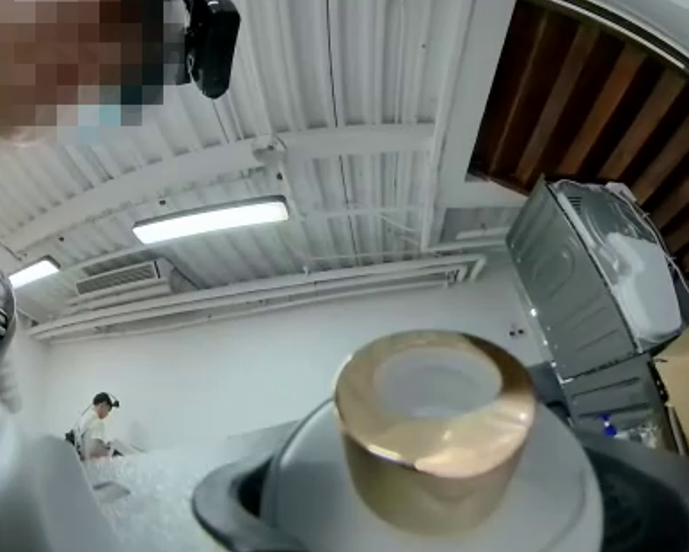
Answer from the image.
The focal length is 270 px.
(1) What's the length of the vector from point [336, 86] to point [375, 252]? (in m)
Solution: 1.71 metres.
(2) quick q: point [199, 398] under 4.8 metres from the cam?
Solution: Yes.
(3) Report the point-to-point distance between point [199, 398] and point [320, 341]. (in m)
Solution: 1.40 metres.
